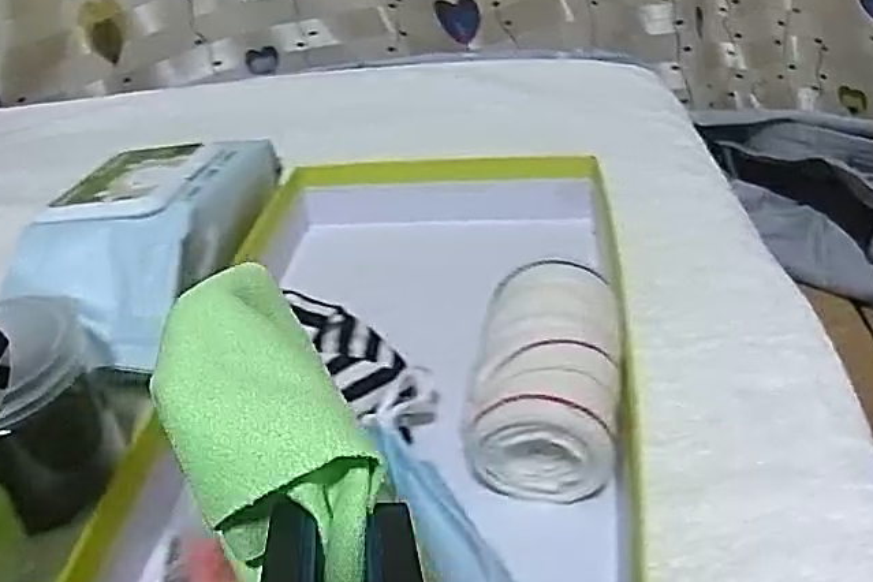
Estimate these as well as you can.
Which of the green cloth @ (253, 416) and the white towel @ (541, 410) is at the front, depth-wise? green cloth
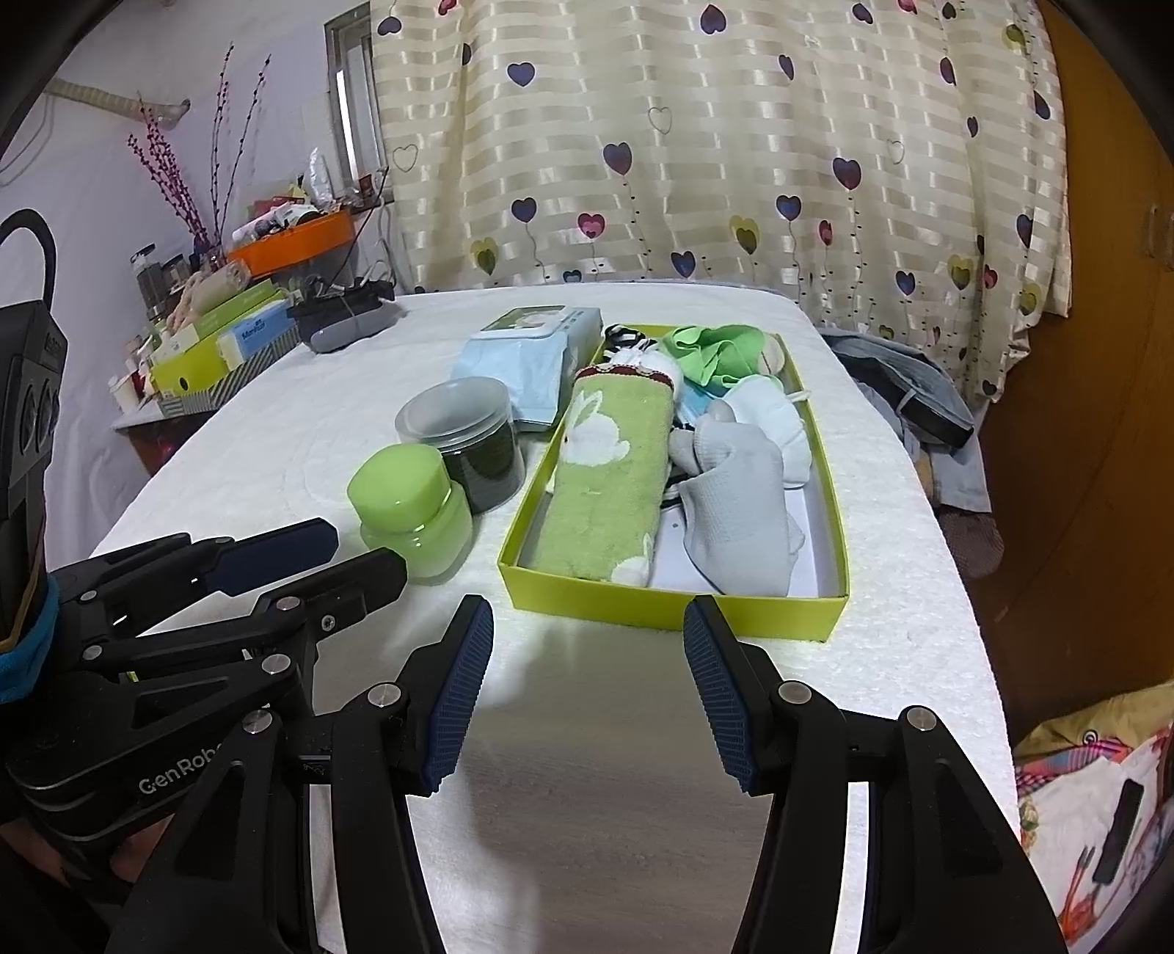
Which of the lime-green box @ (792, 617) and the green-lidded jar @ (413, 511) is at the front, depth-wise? lime-green box
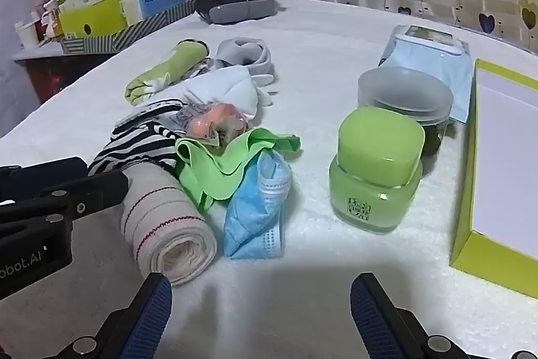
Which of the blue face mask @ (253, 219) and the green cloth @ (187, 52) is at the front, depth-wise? blue face mask
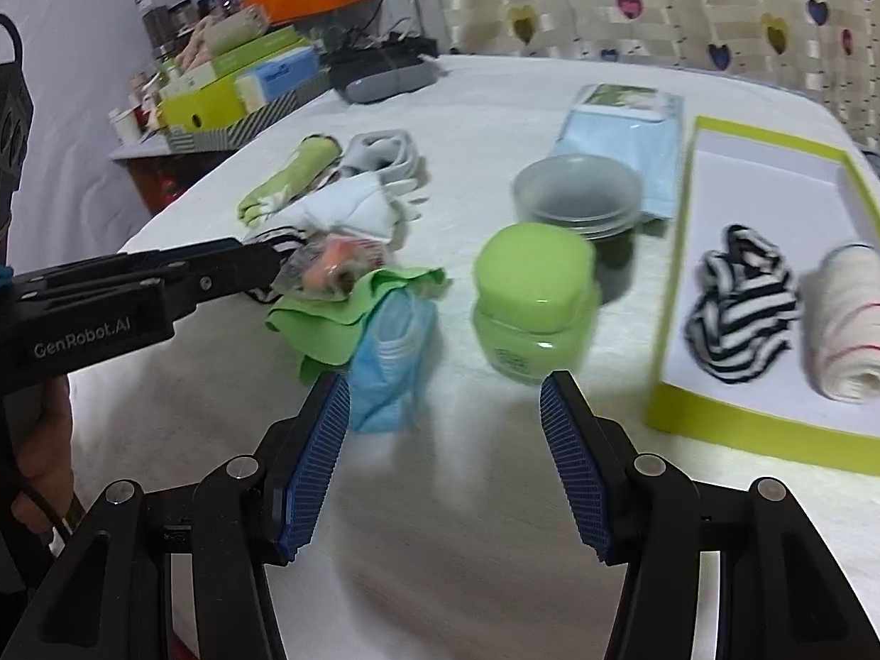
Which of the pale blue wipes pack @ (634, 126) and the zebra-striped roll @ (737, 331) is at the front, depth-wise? zebra-striped roll
